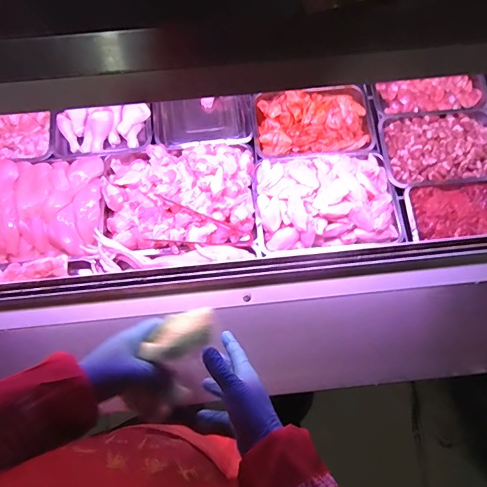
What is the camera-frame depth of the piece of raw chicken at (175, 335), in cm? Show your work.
Opposite edges: (137, 355), (214, 316)
Physical size across the view ~ 10.9 cm
Apparent size = sqrt((214 - 137)**2 + (355 - 316)**2) = 86 px
Focal length ~ 400 px
Depth = focal length * physical size / apparent size = 400 * 10.9 / 86 = 50.7 cm
